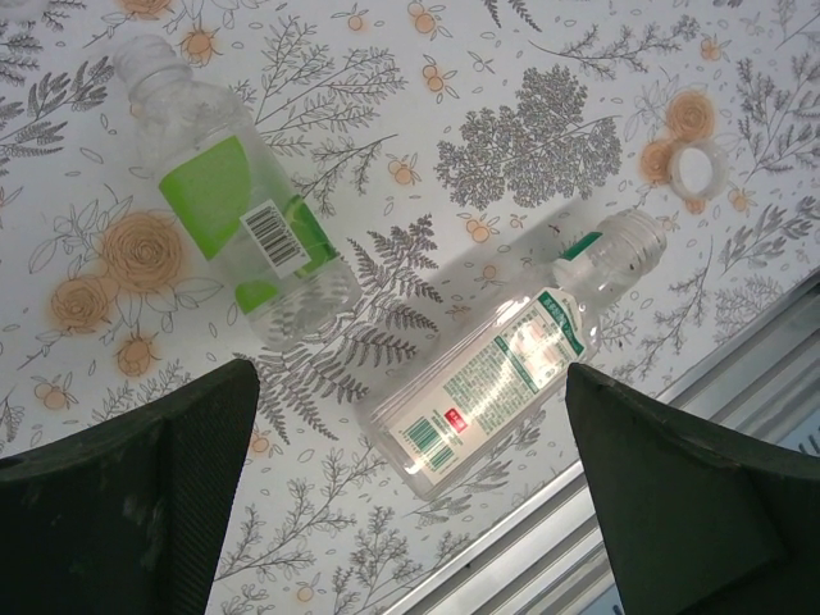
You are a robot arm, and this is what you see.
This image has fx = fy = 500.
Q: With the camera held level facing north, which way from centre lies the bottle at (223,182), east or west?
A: west
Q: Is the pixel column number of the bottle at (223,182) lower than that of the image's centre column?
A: yes
